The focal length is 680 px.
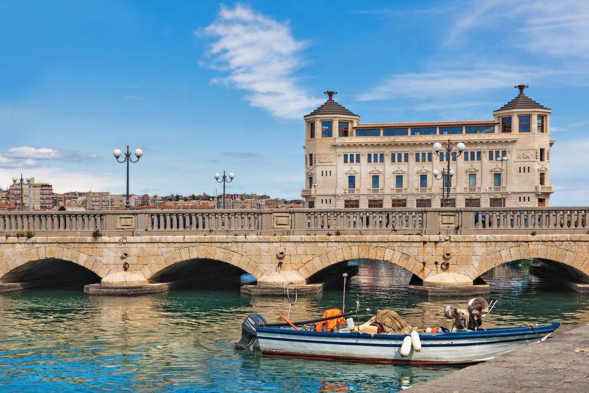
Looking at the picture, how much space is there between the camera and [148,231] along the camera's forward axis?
2941cm

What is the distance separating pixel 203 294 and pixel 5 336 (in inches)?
417

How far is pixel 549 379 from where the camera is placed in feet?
40.3

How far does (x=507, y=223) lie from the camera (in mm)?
27578

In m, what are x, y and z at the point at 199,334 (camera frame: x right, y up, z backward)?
(-2.93, -4.24, -20.83)

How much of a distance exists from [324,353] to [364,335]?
47.2 inches

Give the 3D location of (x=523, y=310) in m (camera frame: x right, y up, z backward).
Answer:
(8.44, -4.20, -24.92)

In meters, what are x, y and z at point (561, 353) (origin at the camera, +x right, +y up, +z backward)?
(5.71, -3.36, -14.48)

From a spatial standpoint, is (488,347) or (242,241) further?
(242,241)

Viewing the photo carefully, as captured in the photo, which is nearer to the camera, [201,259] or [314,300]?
[314,300]

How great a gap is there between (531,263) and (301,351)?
42.7m

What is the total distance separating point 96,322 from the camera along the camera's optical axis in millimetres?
23078

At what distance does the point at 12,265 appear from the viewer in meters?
30.0

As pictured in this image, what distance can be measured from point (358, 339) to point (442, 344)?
6.57 ft

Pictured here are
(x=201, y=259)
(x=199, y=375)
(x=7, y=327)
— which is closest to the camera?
(x=199, y=375)

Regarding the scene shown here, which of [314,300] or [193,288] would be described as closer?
[314,300]

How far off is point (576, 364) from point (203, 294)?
1970cm

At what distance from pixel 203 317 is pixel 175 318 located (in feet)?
3.35

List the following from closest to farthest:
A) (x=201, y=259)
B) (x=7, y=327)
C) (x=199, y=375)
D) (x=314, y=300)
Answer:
(x=199, y=375)
(x=7, y=327)
(x=314, y=300)
(x=201, y=259)

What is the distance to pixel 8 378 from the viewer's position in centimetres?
1585

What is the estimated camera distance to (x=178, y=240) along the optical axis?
28781 mm

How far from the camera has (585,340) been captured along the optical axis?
15.9 m

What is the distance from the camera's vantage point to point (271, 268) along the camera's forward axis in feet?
93.0
